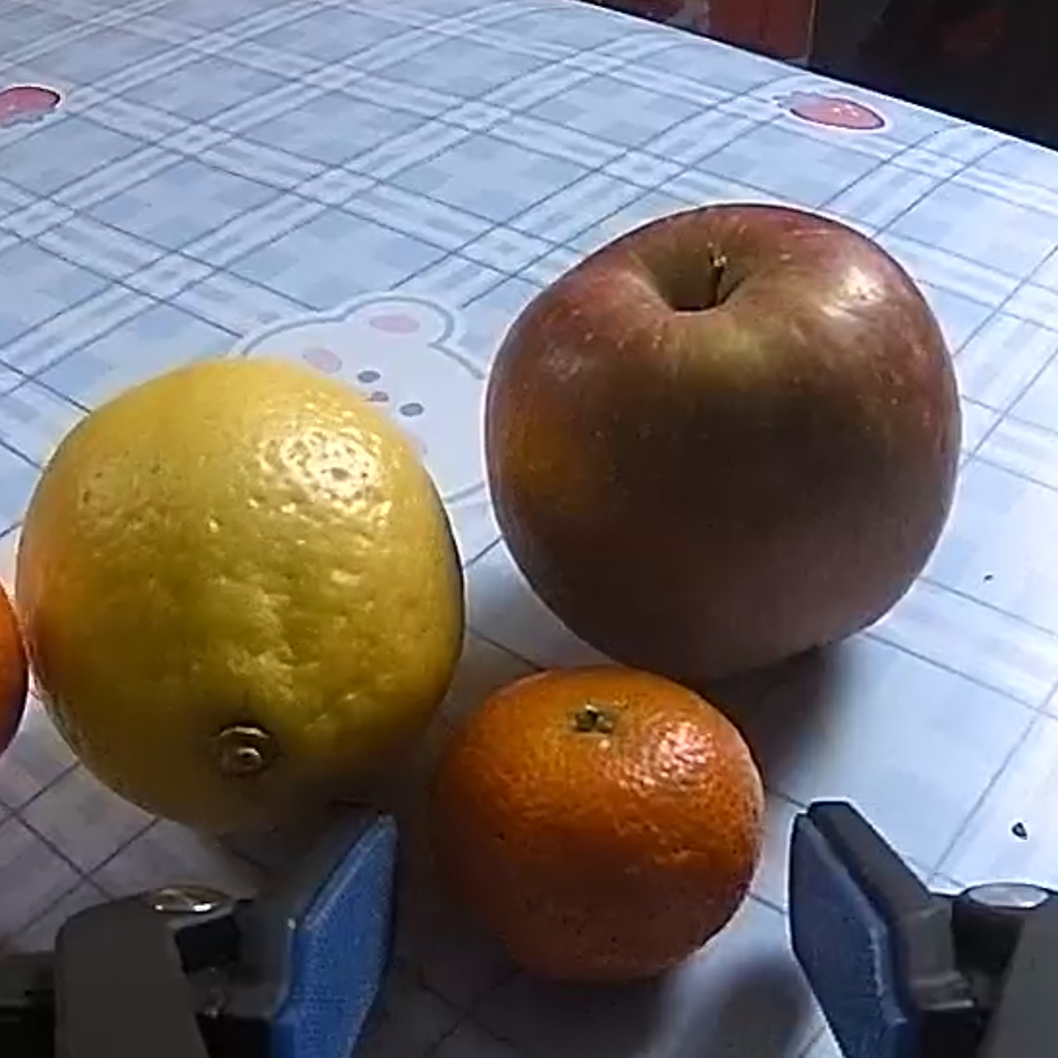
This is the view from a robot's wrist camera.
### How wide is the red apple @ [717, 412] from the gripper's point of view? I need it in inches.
2.4 in

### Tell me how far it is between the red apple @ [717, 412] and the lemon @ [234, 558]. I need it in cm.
5.8 cm

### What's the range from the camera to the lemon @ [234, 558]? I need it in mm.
147 mm

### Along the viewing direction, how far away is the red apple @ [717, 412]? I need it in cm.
16.8 cm

